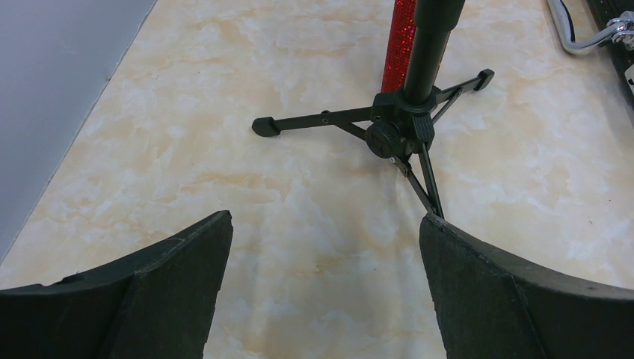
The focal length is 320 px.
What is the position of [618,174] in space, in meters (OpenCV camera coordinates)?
(0.208, -0.003, 0.225)

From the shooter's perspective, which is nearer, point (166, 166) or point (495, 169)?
point (495, 169)

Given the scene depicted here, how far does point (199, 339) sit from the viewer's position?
0.115m

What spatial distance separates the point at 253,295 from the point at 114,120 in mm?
202

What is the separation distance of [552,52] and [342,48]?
0.614 ft

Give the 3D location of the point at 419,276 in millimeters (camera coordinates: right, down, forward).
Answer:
(61, 61, 202)

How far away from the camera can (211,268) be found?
126mm

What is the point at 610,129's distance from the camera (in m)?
0.242

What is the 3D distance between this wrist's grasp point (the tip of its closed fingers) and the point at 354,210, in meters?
0.080

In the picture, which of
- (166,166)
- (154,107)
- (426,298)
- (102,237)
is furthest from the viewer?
(154,107)

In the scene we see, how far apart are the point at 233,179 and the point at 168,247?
0.148 meters

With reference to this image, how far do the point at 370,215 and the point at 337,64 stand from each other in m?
0.148

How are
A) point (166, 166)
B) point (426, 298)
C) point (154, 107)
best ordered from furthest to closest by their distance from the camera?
point (154, 107), point (166, 166), point (426, 298)

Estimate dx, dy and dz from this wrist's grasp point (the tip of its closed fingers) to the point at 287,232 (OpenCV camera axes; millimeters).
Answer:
(-24, 17, 72)

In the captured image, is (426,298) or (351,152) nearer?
(426,298)

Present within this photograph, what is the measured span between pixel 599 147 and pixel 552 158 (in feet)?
0.121

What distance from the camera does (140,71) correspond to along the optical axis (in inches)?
12.09

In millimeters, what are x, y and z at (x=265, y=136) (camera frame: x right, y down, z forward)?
(-45, -34, 258)

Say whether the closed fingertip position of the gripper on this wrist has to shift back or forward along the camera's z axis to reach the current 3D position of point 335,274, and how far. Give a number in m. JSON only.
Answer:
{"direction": "forward", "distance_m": 0.057}

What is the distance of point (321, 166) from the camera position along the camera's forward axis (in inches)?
9.61

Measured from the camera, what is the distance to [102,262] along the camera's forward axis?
0.722 ft

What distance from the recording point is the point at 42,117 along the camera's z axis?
0.965 ft

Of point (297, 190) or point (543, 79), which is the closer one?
point (297, 190)

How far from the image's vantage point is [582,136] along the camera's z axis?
241 mm

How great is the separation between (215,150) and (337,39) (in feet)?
0.521

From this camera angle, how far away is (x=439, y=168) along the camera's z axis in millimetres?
237

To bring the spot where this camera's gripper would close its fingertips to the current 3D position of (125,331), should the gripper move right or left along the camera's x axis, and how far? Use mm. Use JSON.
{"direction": "left", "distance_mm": 45}
